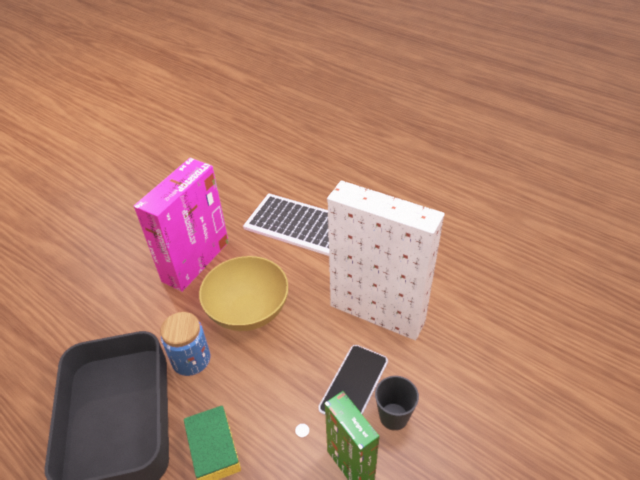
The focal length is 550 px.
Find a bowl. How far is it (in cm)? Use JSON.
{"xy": [244, 293], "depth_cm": 121.5}
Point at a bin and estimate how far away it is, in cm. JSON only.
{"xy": [110, 411], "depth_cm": 103.0}
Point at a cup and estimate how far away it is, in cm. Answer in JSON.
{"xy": [396, 401], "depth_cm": 101.6}
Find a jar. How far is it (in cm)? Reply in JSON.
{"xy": [185, 343], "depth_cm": 100.7}
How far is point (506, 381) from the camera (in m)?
1.05
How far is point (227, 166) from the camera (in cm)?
154.1
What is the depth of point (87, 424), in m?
1.01
